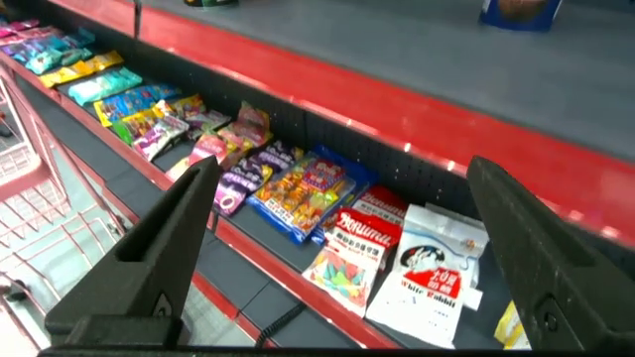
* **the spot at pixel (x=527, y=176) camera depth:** 8.0 inches
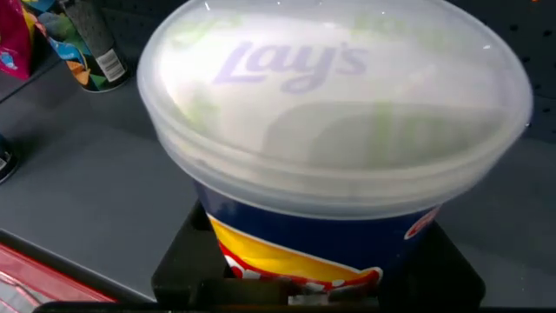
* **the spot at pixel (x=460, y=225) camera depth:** 10.1 inches
